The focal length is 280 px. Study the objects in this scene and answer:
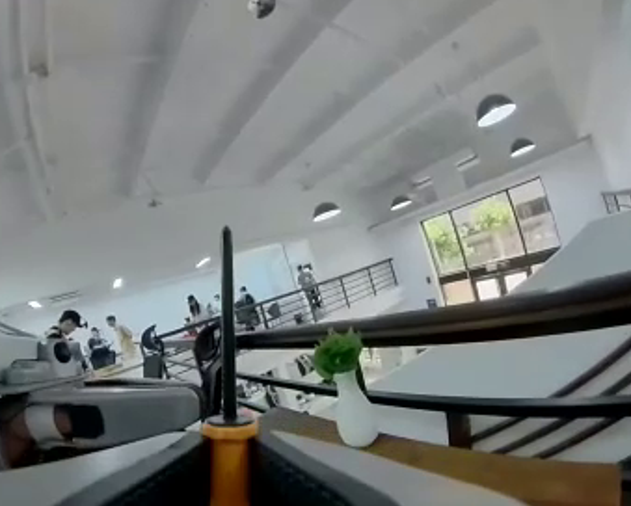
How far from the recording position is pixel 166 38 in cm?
227.2

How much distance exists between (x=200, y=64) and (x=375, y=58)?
2376 millimetres

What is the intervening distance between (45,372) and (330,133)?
18.199 feet

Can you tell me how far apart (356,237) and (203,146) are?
4211mm

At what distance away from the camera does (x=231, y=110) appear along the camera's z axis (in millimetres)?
4004

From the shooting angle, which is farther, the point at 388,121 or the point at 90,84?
the point at 388,121

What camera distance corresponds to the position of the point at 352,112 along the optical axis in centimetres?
476.3

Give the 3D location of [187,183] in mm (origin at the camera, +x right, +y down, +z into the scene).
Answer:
(-2454, -1453, 5175)

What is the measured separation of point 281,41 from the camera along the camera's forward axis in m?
3.166

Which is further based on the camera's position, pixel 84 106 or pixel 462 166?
pixel 462 166

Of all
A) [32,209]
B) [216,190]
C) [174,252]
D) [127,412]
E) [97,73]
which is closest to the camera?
[127,412]

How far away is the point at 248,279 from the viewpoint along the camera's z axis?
582.8 centimetres

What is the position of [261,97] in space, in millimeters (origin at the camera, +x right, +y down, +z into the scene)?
(-664, -2234, 3830)

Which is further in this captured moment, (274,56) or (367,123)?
(367,123)

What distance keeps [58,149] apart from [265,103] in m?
2.931

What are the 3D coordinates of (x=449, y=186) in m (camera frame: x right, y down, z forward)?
(3.011, -1.491, 6.422)

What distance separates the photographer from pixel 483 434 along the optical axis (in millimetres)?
1886

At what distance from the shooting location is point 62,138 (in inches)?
98.72

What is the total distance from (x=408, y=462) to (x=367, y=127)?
5.670m

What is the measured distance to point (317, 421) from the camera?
0.807m

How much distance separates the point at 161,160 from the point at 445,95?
16.556 feet

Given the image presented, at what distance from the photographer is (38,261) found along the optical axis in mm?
3343

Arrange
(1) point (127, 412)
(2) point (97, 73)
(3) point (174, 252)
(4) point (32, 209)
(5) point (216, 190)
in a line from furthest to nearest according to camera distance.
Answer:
(5) point (216, 190) → (3) point (174, 252) → (4) point (32, 209) → (2) point (97, 73) → (1) point (127, 412)
